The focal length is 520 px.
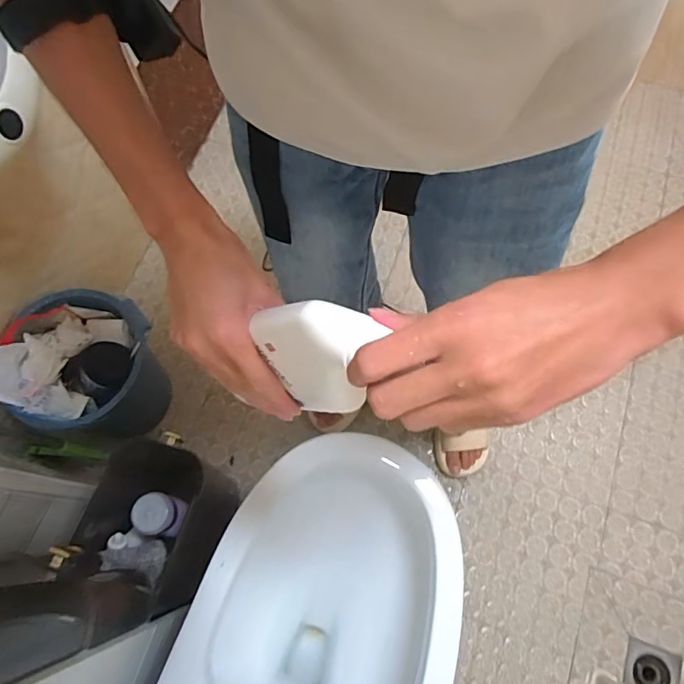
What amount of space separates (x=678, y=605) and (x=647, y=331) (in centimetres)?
113.1

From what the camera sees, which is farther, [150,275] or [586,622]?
[150,275]

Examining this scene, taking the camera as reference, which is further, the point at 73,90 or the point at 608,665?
the point at 608,665

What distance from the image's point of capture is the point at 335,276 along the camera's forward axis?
0.652 meters

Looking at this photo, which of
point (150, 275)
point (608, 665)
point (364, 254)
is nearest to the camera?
point (364, 254)

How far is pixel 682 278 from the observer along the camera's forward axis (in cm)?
23.4

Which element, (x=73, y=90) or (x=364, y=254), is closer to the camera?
(x=73, y=90)

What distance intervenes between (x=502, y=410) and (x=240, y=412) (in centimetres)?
101.2

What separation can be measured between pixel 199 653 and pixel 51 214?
0.831 metres

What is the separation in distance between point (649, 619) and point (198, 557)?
3.048 ft

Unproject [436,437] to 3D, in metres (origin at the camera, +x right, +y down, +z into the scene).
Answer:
(0.208, 0.212, 1.153)

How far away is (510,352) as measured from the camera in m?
0.235

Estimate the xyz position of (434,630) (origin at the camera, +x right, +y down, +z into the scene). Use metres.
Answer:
(0.120, 0.375, 0.672)

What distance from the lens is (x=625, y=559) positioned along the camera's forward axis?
1.099 meters

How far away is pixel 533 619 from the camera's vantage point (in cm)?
105.1

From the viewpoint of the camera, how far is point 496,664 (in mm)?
1026

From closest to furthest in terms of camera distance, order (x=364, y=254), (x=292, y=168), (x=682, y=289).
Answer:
(x=682, y=289), (x=292, y=168), (x=364, y=254)

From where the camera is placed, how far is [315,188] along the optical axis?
0.493 meters

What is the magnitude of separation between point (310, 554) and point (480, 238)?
54.6cm

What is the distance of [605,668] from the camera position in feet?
3.368

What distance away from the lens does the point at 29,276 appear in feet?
3.280

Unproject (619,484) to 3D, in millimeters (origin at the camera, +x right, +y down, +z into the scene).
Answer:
(614, 316, 1157)

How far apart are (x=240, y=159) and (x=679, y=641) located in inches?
48.32
